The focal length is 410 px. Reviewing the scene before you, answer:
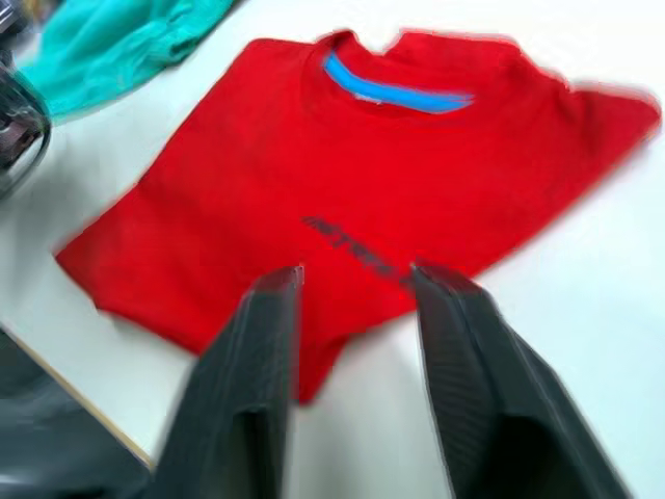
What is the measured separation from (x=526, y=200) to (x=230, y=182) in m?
0.15

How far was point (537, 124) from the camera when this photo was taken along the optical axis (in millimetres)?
175

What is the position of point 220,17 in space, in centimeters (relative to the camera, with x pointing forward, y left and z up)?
(39.4, 10.8, 22.0)

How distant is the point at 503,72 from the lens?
19.8 cm

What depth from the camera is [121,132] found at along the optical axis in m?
0.34

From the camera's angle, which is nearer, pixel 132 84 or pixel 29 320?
pixel 29 320

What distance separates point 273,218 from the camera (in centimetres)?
19.6

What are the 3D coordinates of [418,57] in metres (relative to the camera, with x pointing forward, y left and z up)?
(0.233, -0.049, 0.107)

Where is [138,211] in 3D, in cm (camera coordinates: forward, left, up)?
(23.4, 11.1, 1.9)

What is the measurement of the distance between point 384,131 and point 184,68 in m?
0.25

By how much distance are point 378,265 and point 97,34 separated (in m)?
0.41

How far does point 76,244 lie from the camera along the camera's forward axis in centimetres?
23.7

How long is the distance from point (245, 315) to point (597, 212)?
5.27 inches

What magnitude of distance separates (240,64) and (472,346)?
0.929 feet

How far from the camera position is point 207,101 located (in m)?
0.28

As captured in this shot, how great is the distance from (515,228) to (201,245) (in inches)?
5.68

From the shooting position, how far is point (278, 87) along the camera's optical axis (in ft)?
0.84

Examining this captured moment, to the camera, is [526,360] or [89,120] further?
[89,120]

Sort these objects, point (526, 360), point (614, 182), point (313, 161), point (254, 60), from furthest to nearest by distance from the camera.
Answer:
point (254, 60)
point (313, 161)
point (614, 182)
point (526, 360)

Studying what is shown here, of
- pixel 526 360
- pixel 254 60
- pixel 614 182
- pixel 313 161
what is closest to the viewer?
pixel 526 360

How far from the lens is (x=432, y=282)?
0.08 meters

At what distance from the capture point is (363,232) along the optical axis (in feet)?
0.57
